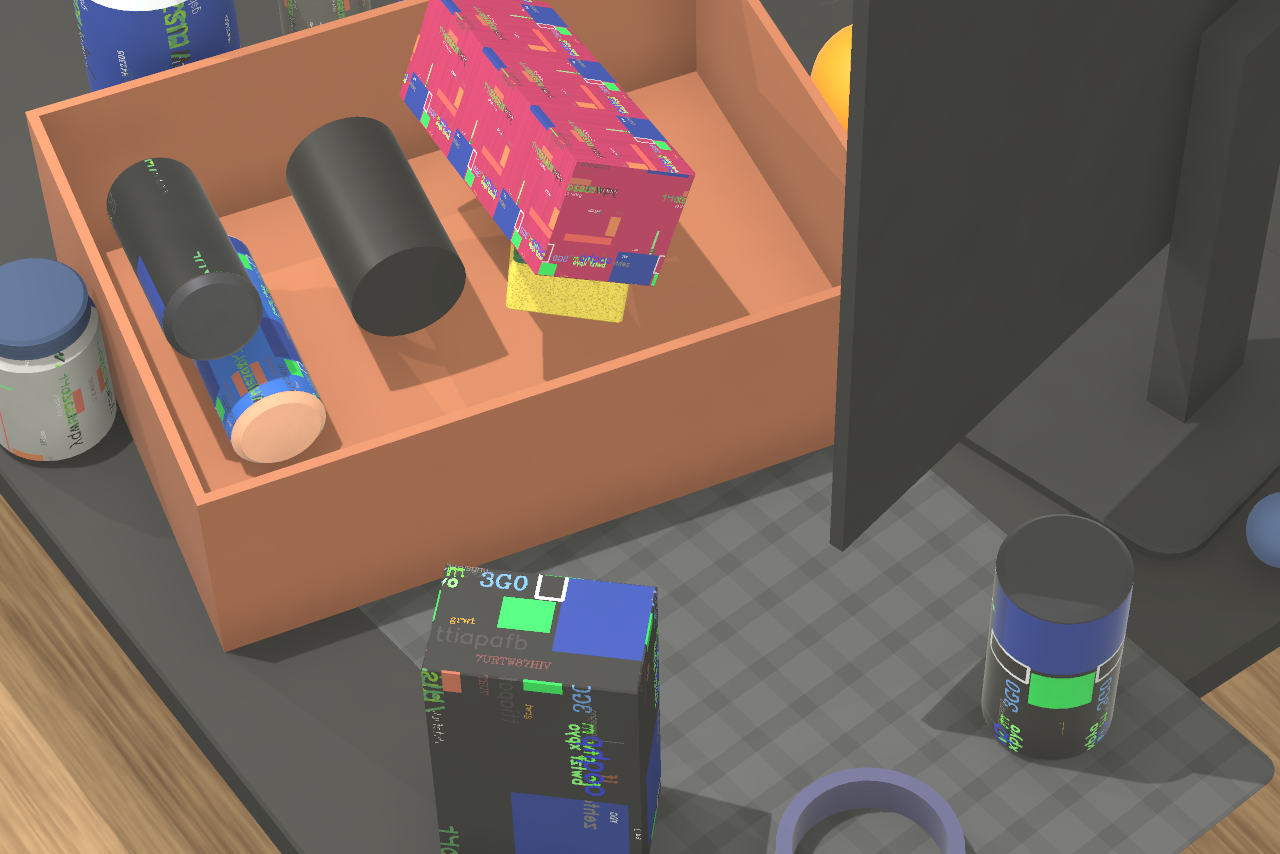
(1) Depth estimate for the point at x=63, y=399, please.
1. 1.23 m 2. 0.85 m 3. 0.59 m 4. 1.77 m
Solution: 4.
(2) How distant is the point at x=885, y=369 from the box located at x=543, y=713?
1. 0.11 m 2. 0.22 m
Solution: 2.
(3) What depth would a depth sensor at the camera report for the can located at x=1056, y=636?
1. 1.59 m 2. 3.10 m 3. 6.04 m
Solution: 1.
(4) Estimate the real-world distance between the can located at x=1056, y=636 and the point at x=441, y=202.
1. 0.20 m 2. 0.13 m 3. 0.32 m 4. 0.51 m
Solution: 4.
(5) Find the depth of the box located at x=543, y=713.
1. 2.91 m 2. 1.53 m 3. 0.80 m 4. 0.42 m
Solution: 2.
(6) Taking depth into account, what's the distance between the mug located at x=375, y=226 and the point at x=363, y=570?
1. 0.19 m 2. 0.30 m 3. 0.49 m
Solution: 1.
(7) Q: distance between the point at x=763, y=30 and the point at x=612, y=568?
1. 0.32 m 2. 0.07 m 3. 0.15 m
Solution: 1.
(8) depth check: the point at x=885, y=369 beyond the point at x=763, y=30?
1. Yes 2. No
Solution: 2.
